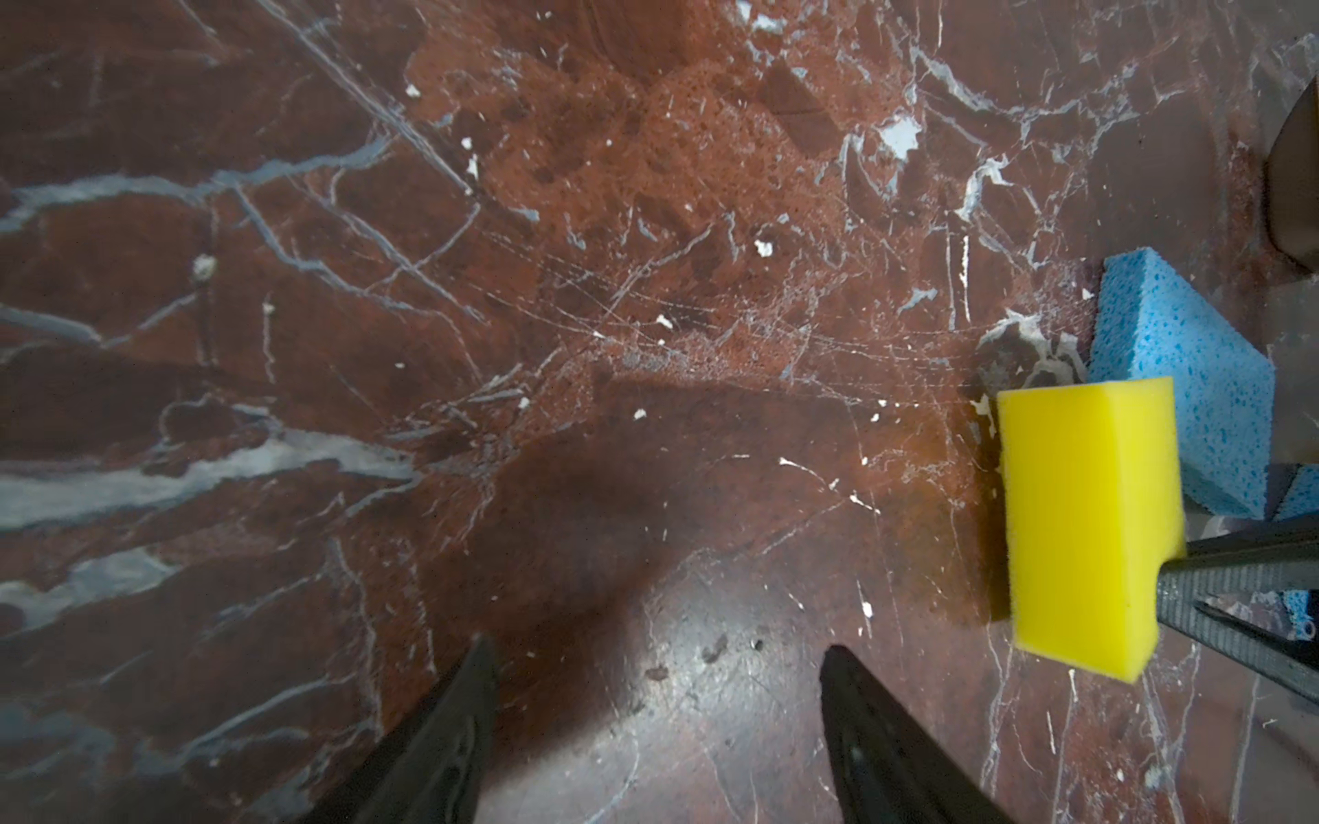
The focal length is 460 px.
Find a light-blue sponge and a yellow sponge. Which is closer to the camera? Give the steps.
Light-blue sponge: pixel (1161, 333), depth ≈ 20.0 cm
Yellow sponge: pixel (1092, 478), depth ≈ 14.9 cm
Compare the depths: 14.9 < 20.0
Answer: yellow sponge
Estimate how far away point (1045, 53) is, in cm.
20.9
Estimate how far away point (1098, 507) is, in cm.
14.9
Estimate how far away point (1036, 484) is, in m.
0.160
